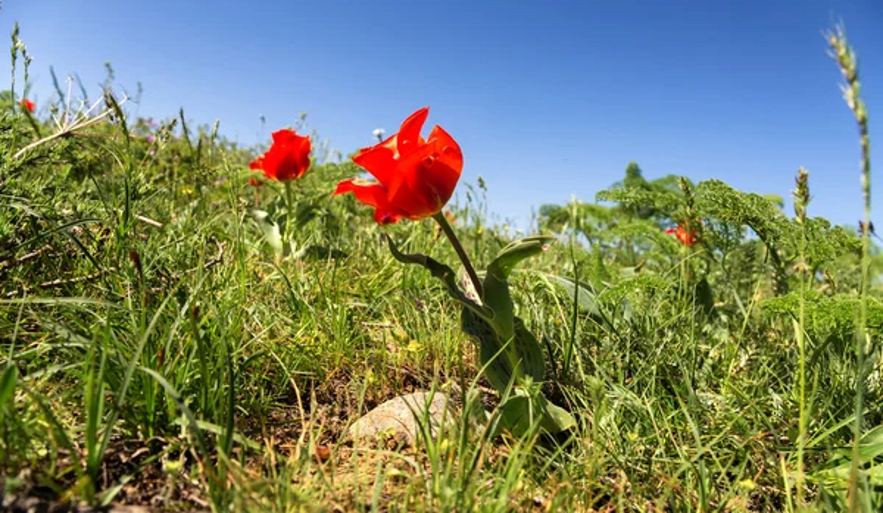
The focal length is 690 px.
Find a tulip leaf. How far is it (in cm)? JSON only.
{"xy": [502, 280], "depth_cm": 43.0}
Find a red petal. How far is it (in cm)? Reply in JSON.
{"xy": [371, 199], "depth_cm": 43.4}
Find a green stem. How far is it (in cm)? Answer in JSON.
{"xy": [459, 252], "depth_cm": 42.2}
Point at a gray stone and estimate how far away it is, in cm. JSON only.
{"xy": [403, 419], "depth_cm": 46.0}
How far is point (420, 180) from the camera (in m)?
0.419
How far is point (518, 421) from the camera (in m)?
0.439
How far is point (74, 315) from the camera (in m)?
0.433
